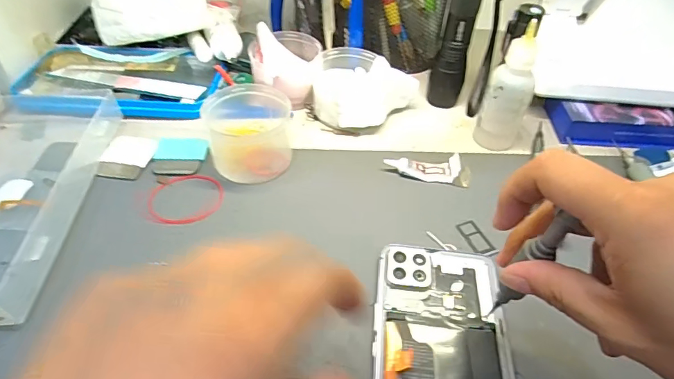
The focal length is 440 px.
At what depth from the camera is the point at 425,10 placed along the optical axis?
46.1 cm

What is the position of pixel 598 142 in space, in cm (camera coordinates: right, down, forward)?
(22.7, -4.1, 38.4)

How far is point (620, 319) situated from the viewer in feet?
0.53

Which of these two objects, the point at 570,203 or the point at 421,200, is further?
the point at 421,200

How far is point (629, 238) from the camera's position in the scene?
15.0 cm

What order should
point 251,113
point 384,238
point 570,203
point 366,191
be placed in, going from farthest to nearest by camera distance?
point 251,113
point 366,191
point 384,238
point 570,203

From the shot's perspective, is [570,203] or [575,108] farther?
[575,108]

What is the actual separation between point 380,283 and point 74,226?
209 millimetres

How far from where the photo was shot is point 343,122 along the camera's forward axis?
38.1 centimetres

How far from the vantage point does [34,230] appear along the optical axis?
0.866 feet

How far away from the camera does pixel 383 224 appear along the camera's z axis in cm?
31.3

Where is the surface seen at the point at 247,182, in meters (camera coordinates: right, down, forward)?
(-0.069, -0.005, 0.337)

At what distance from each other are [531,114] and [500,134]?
7.6cm

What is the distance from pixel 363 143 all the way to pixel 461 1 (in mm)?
140

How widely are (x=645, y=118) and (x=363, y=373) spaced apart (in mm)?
334

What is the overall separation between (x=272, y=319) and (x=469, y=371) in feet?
0.50

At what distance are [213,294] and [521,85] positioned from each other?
30.0 centimetres

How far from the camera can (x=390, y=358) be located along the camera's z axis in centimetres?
24.0

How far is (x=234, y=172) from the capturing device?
34.0cm

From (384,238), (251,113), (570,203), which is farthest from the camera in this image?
(251,113)

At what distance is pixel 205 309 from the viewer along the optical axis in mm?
126

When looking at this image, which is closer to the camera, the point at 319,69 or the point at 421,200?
the point at 421,200

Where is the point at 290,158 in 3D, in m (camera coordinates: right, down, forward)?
(-0.037, -0.025, 0.355)
